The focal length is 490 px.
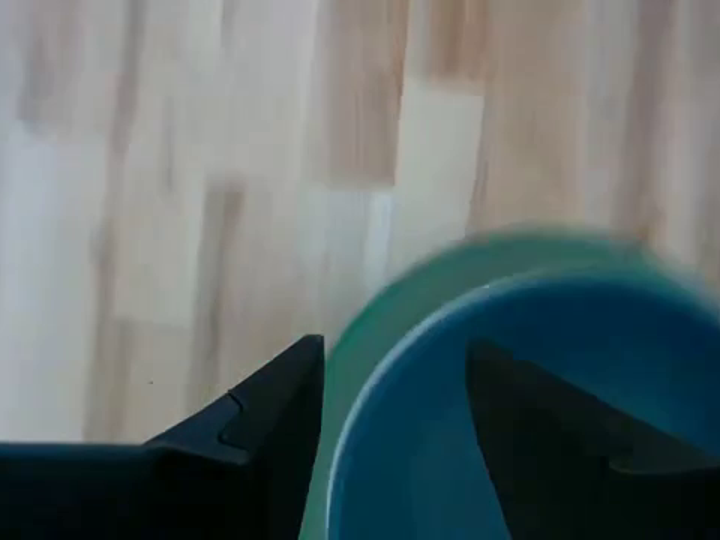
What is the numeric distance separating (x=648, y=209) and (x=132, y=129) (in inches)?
12.46

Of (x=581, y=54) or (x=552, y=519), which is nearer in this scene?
(x=552, y=519)

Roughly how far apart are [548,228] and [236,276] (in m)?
0.19

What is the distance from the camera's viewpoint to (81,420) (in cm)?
25.7

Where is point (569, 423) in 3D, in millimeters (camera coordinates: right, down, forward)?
(28, 21, 66)

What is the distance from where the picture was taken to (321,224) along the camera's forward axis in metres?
0.28

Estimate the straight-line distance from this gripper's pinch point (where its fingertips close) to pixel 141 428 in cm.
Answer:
20.6

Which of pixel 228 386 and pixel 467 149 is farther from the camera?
pixel 467 149

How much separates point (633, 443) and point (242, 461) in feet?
0.16

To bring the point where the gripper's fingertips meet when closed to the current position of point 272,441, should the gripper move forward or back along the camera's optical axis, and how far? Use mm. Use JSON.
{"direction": "back", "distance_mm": 48}

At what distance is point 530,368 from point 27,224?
292 mm

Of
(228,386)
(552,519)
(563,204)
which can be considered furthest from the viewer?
(563,204)

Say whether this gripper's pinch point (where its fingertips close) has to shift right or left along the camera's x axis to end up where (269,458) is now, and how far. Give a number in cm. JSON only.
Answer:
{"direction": "left", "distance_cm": 1.9}

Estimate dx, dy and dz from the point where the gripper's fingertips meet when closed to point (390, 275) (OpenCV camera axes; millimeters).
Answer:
(10, -17, 172)

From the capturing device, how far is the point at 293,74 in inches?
11.76

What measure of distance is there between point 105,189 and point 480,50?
24.5 cm

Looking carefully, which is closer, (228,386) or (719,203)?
(228,386)

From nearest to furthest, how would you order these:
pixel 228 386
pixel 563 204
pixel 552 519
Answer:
pixel 552 519
pixel 228 386
pixel 563 204

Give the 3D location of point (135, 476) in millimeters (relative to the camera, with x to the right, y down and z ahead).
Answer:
(-16, 14, 33)

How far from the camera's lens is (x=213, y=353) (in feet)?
0.88

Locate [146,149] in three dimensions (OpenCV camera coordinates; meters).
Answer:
(-0.127, -0.072, 0.285)

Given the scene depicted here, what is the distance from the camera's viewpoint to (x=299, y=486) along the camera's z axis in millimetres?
80

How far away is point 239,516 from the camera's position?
0.05 meters

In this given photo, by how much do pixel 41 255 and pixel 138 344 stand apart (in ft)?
0.25

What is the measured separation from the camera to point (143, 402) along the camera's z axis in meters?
0.26

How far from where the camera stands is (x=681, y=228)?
0.980 ft

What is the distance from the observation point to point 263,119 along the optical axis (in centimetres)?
29.3
